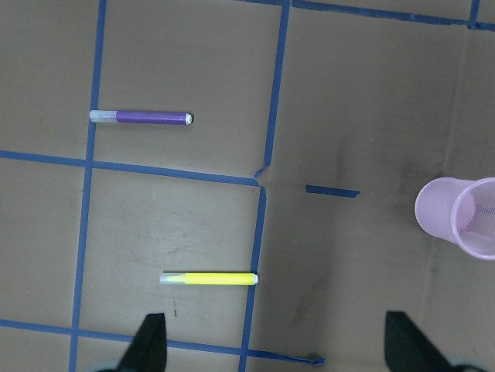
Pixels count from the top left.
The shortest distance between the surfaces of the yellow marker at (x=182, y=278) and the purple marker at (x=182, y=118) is 199 millimeters.
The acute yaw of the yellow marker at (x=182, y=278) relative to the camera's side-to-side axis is 1 deg.
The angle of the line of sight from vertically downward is 4 deg.
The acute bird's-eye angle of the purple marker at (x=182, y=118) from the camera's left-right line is 2 deg.
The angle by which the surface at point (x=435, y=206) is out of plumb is 3 deg.
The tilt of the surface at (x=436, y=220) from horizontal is 87 deg.
